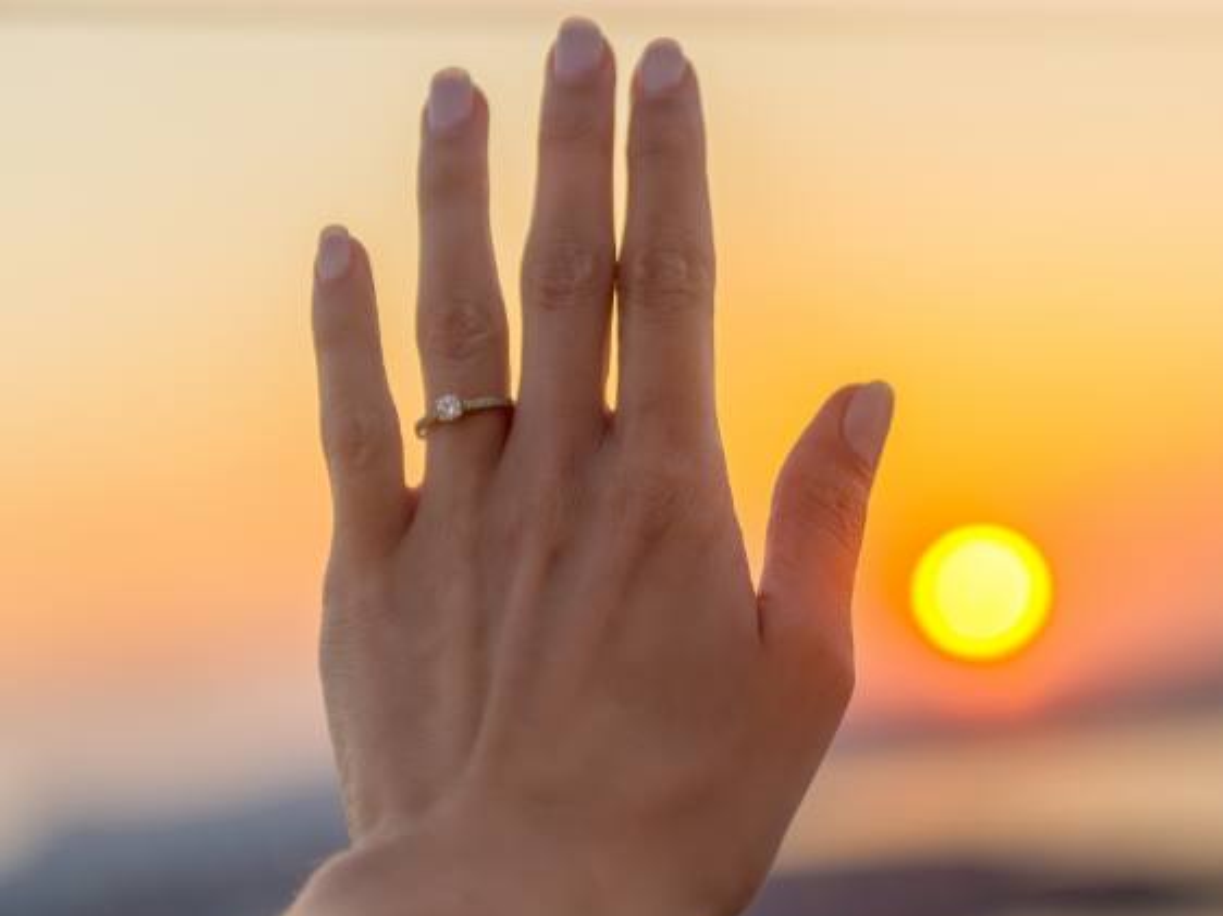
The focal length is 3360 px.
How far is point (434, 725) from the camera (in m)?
0.624
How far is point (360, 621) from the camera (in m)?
0.651
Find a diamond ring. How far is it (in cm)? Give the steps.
Location: (458, 410)
Edge pixels: (414, 423), (508, 397)
Size in the image = sqrt((508 - 414)^2 + (423 - 397)^2) = 98 px
Physical size ≈ 1.9 cm
Depth = focal length * physical size / size in the image = 3360 * 1.9 / 98 = 65.1 cm
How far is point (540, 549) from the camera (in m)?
0.638
